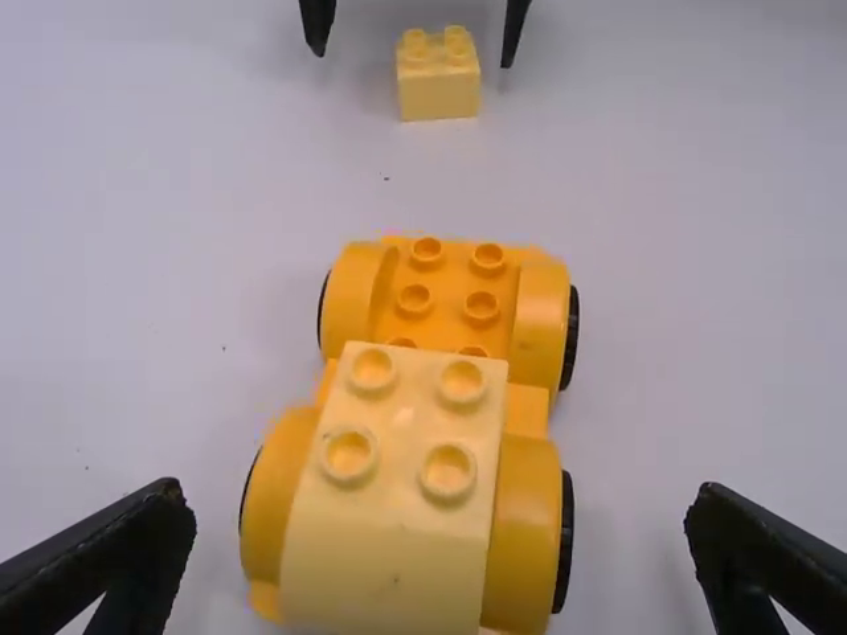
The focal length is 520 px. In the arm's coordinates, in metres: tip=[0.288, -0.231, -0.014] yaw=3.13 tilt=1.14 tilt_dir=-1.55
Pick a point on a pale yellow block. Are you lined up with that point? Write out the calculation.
Pale yellow block: at (410, 490)
Going straight down, the gripper lands at: (437, 509)
Error right in the image ≈ -0.003 m
Error up in the image ≈ -0.002 m
Image right, in the arm's axes = (cos(yaw), sin(yaw)) = (cos(3.13), sin(3.13)) = (-1.000, 0.012)
Image up, in the arm's axes = (-sin(yaw), cos(yaw)) = (-0.012, -1.000)
Move = error right · image right + error up · image up = -0.003 · (-1.000, 0.012) + (-0.002) · (-0.012, -1.000) = (0.003, 0.002) m
Target = tip + move = (0.288, -0.231) + (0.003, 0.002) = (0.291, -0.229) m
Distance to move = √(0.003² + 0.002²) = 0.004 m
Lined up (within 0.02 m)? 0.004 < 0.02, so yes
